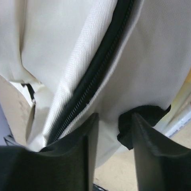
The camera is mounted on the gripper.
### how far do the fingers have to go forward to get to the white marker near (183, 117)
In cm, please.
approximately 1.6 cm

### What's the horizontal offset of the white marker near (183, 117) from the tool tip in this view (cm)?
right: 7.2 cm

